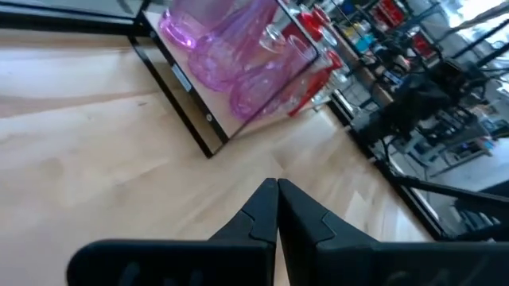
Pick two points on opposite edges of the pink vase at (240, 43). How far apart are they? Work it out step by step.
Actual span ≈ 5.3 cm
Edge pixels: (218, 24), (255, 55)
Apparent span = sqrt((255 - 218)^2 + (55 - 24)^2) = 48 px
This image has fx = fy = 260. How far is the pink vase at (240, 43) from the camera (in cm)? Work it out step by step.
Depth = focal length * actual span / apparent span = 260 * 5.3 / 48 = 28.7 cm
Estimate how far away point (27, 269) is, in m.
0.16
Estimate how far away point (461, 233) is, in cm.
66.7
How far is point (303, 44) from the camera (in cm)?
22.2
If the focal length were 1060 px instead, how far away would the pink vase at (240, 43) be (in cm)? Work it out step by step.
Depth = focal length * actual span / apparent span = 1060 * 5.3 / 48 = 117.0 cm
